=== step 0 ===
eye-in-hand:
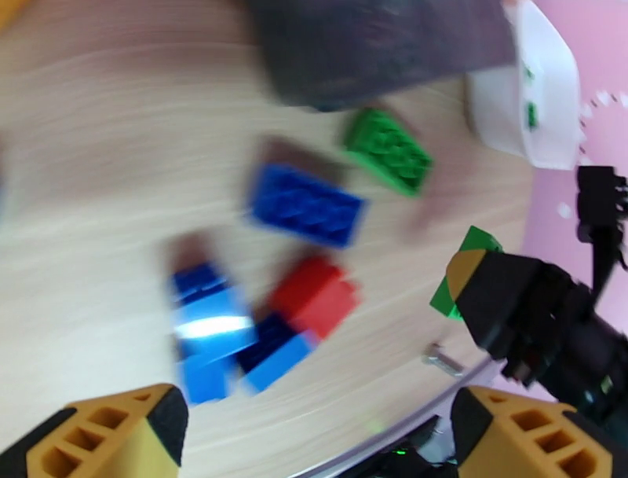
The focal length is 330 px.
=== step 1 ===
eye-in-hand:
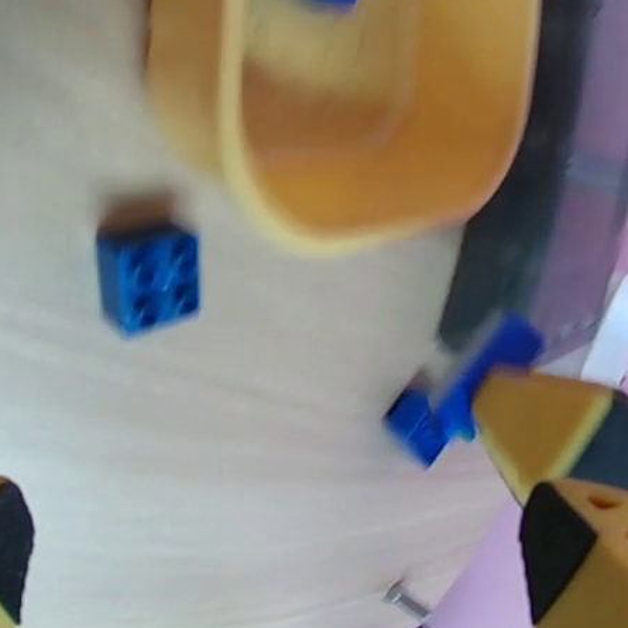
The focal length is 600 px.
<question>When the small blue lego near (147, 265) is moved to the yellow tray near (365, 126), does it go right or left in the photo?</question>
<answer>Right</answer>
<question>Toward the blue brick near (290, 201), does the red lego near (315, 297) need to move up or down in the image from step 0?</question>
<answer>Up</answer>
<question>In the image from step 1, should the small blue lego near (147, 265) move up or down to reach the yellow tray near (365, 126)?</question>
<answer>Up</answer>
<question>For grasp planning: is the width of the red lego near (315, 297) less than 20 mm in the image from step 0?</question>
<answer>No</answer>
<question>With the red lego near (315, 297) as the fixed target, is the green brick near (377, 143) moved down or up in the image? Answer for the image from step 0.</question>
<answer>Down</answer>
